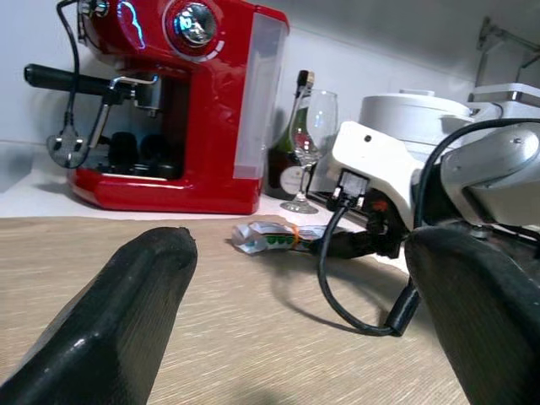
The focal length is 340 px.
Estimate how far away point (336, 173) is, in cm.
25.0
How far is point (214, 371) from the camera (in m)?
0.17
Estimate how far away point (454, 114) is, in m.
0.56
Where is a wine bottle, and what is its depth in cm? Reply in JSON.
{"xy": [283, 177], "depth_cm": 62.6}
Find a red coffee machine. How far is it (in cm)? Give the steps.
Location: (197, 63)
Edge pixels: (76, 87), (270, 121)
Size in pixels = sqrt((270 - 76)^2 + (121 - 87)^2) = 197 px
Real size ≈ 26.2 cm
Depth = focal length * real size / size in pixels = 340 * 26.2 / 197 = 45.2 cm
